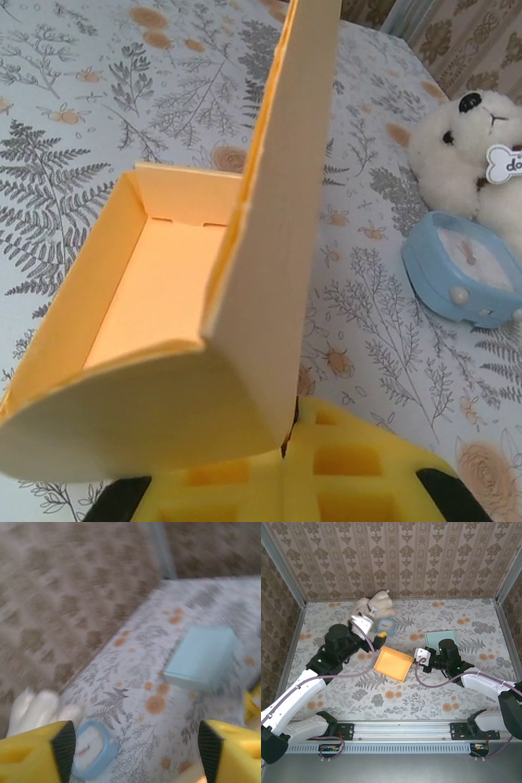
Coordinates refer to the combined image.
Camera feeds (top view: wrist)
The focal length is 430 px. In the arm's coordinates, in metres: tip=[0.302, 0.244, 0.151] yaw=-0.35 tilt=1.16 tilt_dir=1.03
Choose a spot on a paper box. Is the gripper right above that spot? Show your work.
Paper box: pixel (156, 294)
Where the gripper would land: (161, 516)
Gap right in the image ≈ -0.024 m
Gap up in the image ≈ 0.095 m
Image right, in the arm's axes = (cos(yaw), sin(yaw)) = (cos(-0.35), sin(-0.35)) = (0.939, -0.343)
Image up, in the arm's axes = (-sin(yaw), cos(yaw)) = (0.343, 0.939)
Move = gap right × image right + gap up × image up = -0.024 × (0.939, -0.343) + 0.095 × (0.343, 0.939) = (0.010, 0.097) m
Goal = tip + move = (0.302, 0.244) + (0.010, 0.097) = (0.312, 0.341) m
Length of the move = √(0.010² + 0.097²) = 0.098 m
Lined up (within 0.02 m)? 0.098 ≥ 0.02, so no
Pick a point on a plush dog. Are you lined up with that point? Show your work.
Plush dog: pixel (513, 196)
Where the gripper would land: (161, 516)
Gap right in the image ≈ 0.252 m
Gap up in the image ≈ 0.240 m
Image right, in the arm's axes = (cos(yaw), sin(yaw)) = (cos(-0.35), sin(-0.35)) = (0.939, -0.343)
Image up, in the arm's axes = (-sin(yaw), cos(yaw)) = (0.343, 0.939)
Move = gap right × image right + gap up × image up = 0.252 × (0.939, -0.343) + 0.240 × (0.343, 0.939) = (0.319, 0.139) m
Goal = tip + move = (0.302, 0.244) + (0.319, 0.139) = (0.621, 0.383) m
Length of the move = √(0.319² + 0.139²) = 0.348 m
Lined up (within 0.02 m)? 0.348 ≥ 0.02, so no
